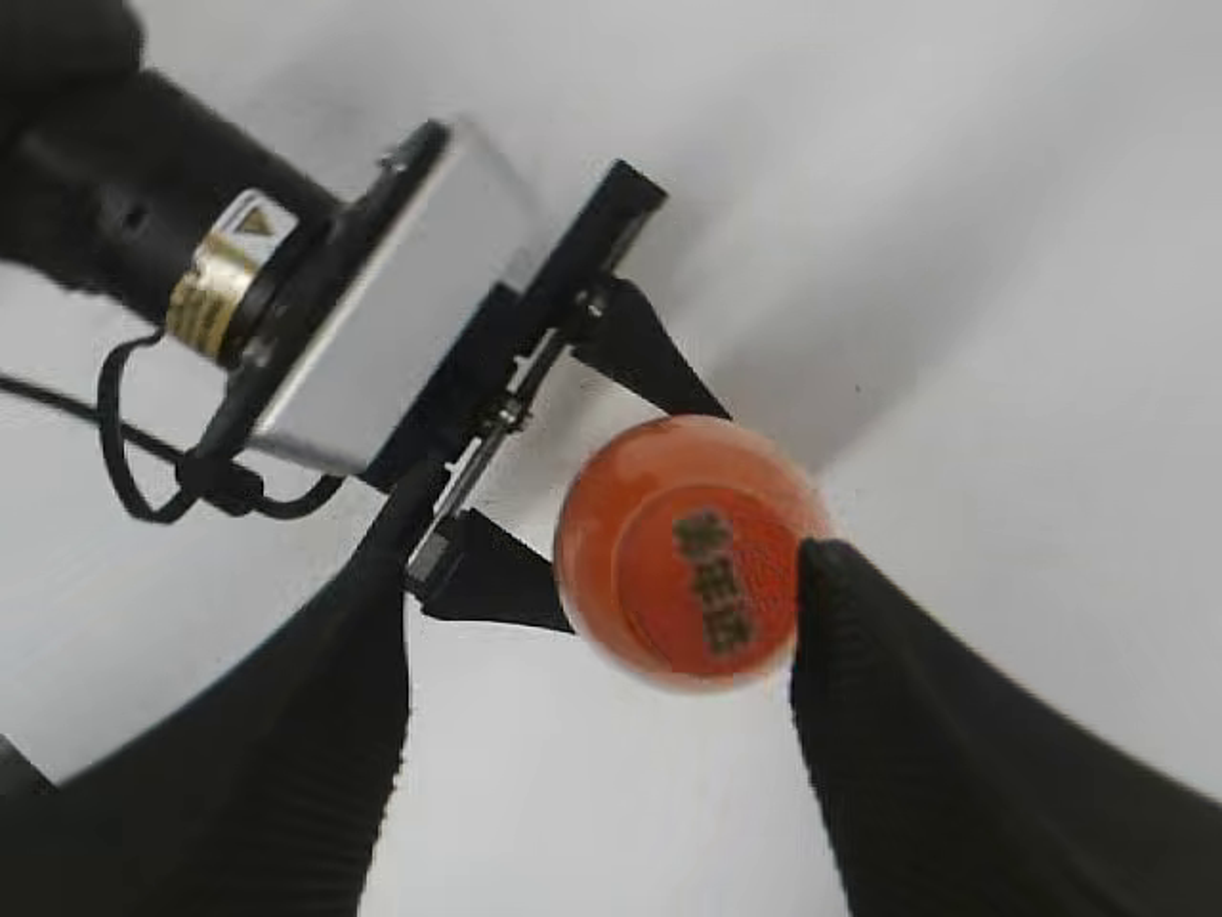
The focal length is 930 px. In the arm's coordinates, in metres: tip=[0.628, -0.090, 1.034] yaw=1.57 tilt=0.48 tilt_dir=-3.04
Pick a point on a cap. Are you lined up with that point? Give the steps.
Cap: pixel (703, 554)
Going straight down, the gripper lands at: (611, 590)
Offset right in the image ≈ 0.014 m
Offset up in the image ≈ 0.006 m
Image right, in the arm's axes = (cos(yaw), sin(yaw)) = (cos(1.57), sin(1.57)) = (0.001, 1.000)
Image up, in the arm's axes = (-sin(yaw), cos(yaw)) = (-1.000, 0.001)
Move = offset right * image right + offset up * image up = 0.014 * (0.001, 1.000) + 0.006 * (-1.000, 0.001) = (-0.006, 0.014) m
Target = tip + move = (0.628, -0.090) + (-0.006, 0.014) = (0.622, -0.076) m
Distance to move = sqrt((-0.006)^2 + 0.014^2) = 0.015 m
Lined up (within 0.02 m)? 0.015 < 0.02, so yes
